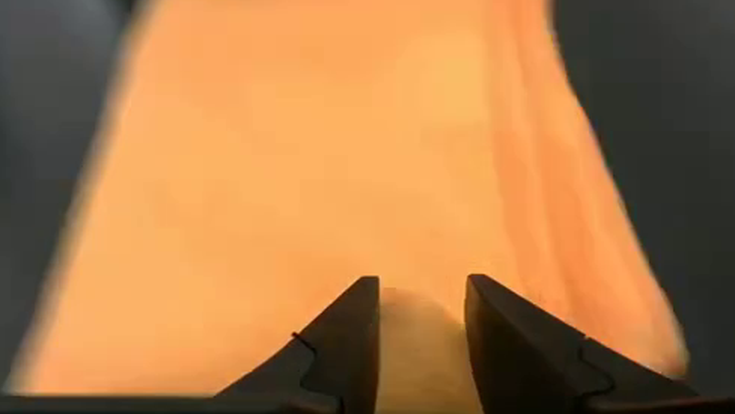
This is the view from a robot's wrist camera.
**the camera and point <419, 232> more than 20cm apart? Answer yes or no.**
no

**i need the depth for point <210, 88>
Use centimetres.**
About 18.5cm.

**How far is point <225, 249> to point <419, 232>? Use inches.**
About 2.3in, straight-line.

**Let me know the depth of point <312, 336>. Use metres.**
It's roughly 0.074m from the lens.

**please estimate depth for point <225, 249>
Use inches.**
It's 5.8in away.

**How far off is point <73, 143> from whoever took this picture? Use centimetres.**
Roughly 19.3cm.

